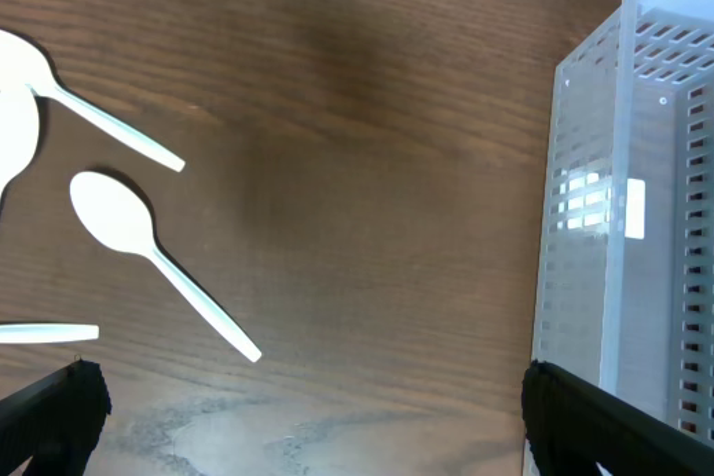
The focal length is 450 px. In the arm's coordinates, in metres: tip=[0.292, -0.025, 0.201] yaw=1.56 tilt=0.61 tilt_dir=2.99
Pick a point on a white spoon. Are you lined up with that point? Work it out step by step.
White spoon: at (110, 208)
Where the gripper would land if it went straight down: (276, 324)
Offset right in the picture ≈ -0.113 m
Offset up in the picture ≈ 0.076 m
Picture right, in the arm's axes = (cos(yaw), sin(yaw)) = (cos(1.56), sin(1.56)) = (0.011, 1.000)
Picture up, in the arm's axes = (-sin(yaw), cos(yaw)) = (-1.000, 0.011)
Move = offset right * picture right + offset up * picture up = -0.113 * (0.011, 1.000) + 0.076 * (-1.000, 0.011) = (-0.077, -0.112) m
Goal = tip + move = (0.292, -0.025) + (-0.077, -0.112) = (0.215, -0.137) m
Length of the move = sqrt((-0.077)^2 + (-0.112)^2) = 0.136 m
Lined up (within 0.02 m)? 0.136 >= 0.02, so no
